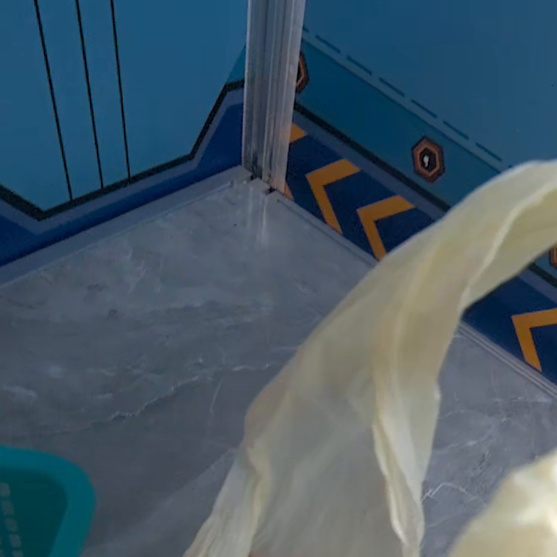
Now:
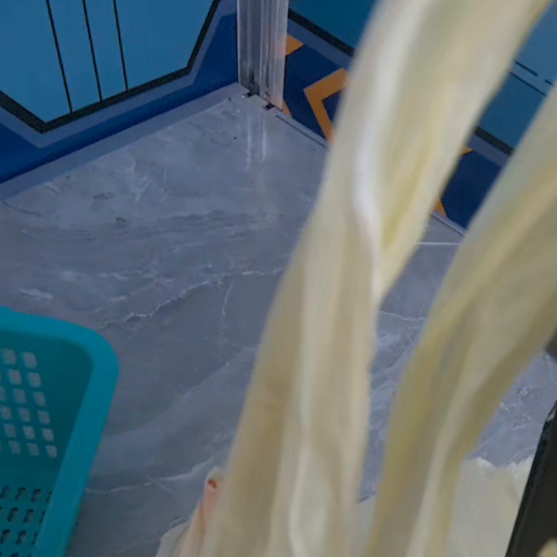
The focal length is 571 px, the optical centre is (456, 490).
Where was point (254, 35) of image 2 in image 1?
[259, 120]
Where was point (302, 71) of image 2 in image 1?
[305, 158]
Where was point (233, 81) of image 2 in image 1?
[236, 164]
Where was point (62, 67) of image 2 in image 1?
[64, 159]
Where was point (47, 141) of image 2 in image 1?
[44, 227]
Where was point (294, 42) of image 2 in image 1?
[298, 131]
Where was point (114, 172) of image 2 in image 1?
[110, 261]
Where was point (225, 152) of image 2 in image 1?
[223, 239]
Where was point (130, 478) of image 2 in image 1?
out of view
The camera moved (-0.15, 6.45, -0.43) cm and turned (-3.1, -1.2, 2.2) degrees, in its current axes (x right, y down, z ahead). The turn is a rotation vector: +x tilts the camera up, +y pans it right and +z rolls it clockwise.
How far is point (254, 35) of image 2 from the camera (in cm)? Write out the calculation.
In image 1: (259, 120)
Lens distortion: small, but non-square pixels can throw off triangulation
Depth ≈ 70.1 cm
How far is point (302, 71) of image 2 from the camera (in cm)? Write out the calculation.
In image 1: (305, 158)
Lens distortion: small, but non-square pixels can throw off triangulation
Depth ≈ 73.2 cm
